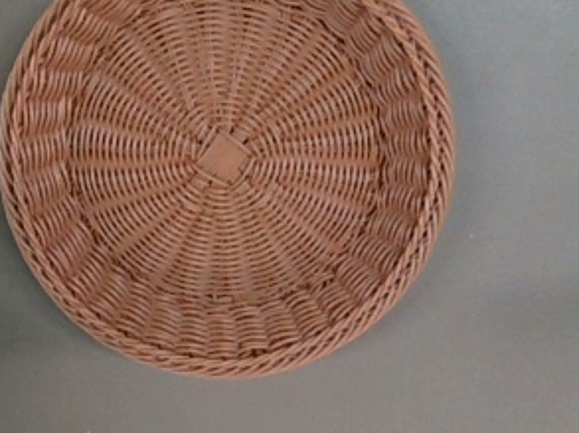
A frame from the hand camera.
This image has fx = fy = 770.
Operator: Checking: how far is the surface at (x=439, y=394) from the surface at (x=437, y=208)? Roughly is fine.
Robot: Going straight from the surface at (x=439, y=394) to the surface at (x=437, y=208) covers 7 inches.
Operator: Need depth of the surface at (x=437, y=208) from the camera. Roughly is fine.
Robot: The surface at (x=437, y=208) lies at roughly 20 inches from the camera.
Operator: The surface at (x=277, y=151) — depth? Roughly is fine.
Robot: The depth of the surface at (x=277, y=151) is 21 inches.
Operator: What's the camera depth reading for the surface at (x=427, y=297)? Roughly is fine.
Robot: The z-distance from the camera to the surface at (x=427, y=297) is 23 inches.
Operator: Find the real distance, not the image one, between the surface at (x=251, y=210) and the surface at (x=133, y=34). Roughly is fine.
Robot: Straight-line distance, the surface at (x=251, y=210) to the surface at (x=133, y=34): 6 inches.
